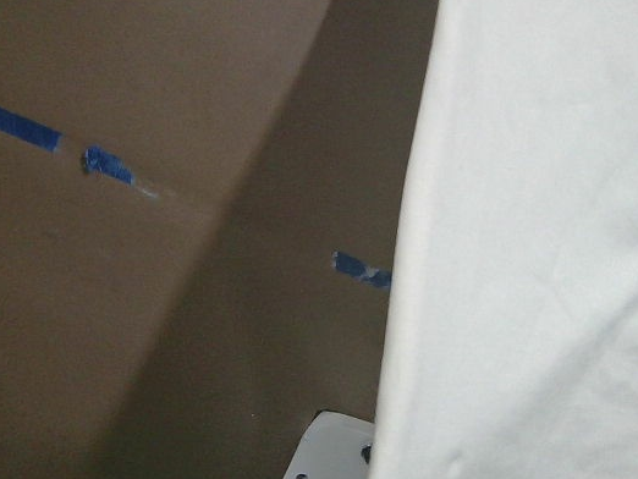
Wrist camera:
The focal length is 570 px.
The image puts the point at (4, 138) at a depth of 26.7 cm.
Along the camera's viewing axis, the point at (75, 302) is 28.9 cm out.
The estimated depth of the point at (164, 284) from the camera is 29.2 cm.
